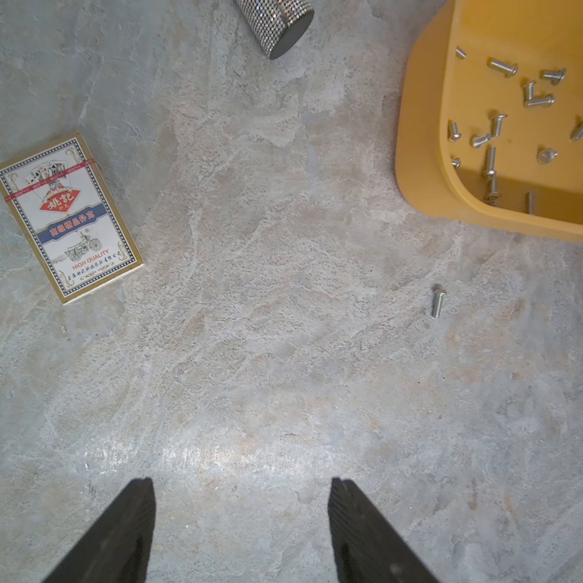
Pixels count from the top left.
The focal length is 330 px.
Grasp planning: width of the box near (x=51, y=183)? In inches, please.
roughly 2.2 inches
